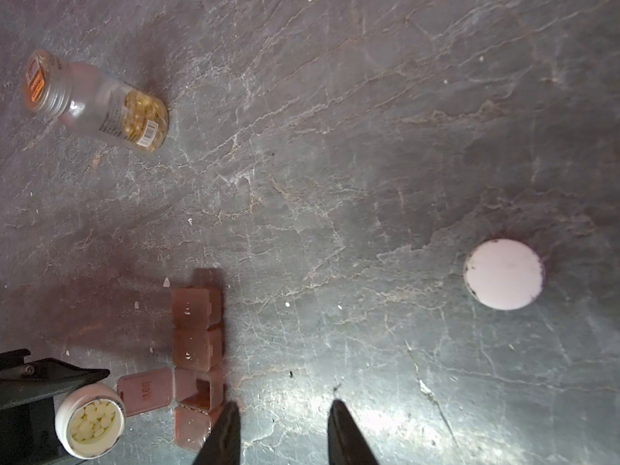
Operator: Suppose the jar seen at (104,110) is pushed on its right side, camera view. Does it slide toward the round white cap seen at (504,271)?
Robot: No
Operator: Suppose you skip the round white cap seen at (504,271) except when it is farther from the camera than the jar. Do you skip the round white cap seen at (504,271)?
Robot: Yes
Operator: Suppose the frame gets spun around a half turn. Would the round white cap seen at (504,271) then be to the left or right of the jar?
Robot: Left
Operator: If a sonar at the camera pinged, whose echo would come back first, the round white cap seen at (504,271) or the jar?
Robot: The round white cap
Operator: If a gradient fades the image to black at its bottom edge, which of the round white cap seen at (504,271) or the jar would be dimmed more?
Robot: The round white cap
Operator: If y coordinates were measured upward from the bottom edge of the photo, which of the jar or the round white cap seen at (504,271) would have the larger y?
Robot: The jar
